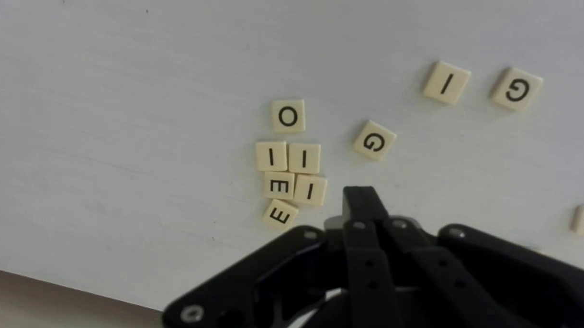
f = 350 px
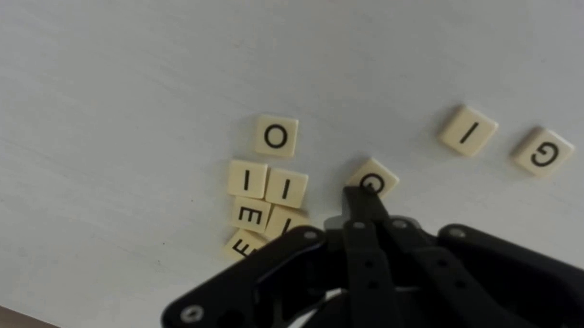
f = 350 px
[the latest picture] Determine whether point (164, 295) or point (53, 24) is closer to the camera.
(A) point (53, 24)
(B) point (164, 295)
A
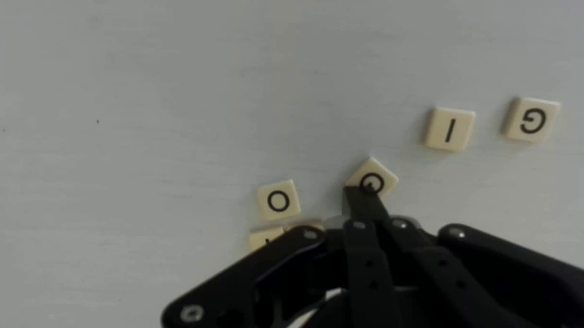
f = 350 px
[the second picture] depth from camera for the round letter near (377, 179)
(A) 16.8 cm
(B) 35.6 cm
A
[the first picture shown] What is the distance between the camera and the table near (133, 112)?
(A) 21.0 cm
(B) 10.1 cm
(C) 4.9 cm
A
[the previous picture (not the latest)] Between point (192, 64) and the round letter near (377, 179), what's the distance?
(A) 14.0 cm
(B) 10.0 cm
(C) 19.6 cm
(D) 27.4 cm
B
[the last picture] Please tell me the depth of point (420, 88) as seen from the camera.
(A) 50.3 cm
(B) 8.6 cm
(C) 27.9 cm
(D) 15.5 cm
D
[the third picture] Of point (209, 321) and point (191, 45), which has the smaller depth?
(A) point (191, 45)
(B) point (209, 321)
B
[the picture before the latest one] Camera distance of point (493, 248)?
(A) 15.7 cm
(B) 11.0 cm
B
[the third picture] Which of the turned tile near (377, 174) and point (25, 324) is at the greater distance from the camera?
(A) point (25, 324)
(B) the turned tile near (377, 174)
A
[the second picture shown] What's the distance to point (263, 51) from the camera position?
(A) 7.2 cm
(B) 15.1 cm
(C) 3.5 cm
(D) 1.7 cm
B
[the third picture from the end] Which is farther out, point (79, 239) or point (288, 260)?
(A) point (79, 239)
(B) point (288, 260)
A
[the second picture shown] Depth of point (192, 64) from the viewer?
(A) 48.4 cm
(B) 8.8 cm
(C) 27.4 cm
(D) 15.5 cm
D
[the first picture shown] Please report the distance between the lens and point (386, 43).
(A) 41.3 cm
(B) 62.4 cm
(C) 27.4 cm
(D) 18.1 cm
D
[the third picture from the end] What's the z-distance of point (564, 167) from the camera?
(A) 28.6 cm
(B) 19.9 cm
B
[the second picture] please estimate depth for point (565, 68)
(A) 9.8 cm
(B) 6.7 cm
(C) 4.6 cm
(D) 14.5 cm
D
